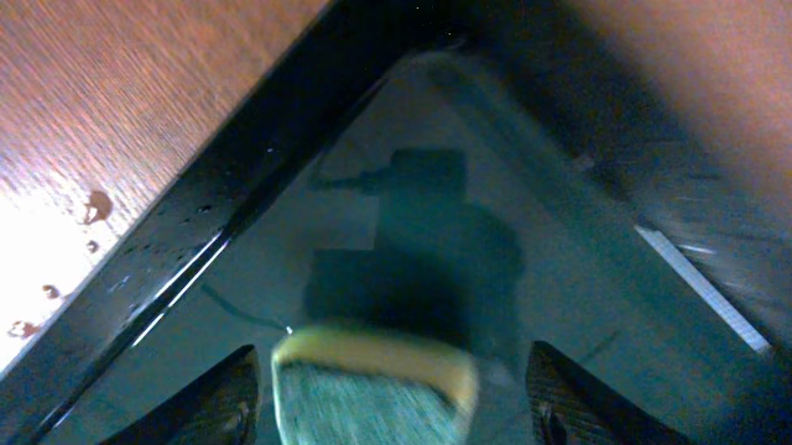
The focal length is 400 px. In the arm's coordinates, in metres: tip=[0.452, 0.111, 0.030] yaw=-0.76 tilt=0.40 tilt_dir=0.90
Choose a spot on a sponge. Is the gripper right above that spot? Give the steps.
Sponge: pixel (373, 389)
Spot straight below the gripper: (398, 319)
Offset right in the image ≈ -0.007 m
Offset up in the image ≈ -0.015 m
Image right, in the arm's axes = (cos(yaw), sin(yaw)) = (cos(-0.76), sin(-0.76)) = (0.725, -0.689)
Image up, in the arm's axes = (-sin(yaw), cos(yaw)) = (0.689, 0.725)
Move = offset right × image right + offset up × image up = -0.007 × (0.725, -0.689) + (-0.015) × (0.689, 0.725) = (-0.015, -0.006) m
New position = tip + move = (0.452, 0.111) + (-0.015, -0.006) = (0.437, 0.105) m
Distance to move = √((-0.015)² + (-0.006)²) = 0.016 m
Lined up (within 0.02 m)? 0.016 < 0.02, so yes
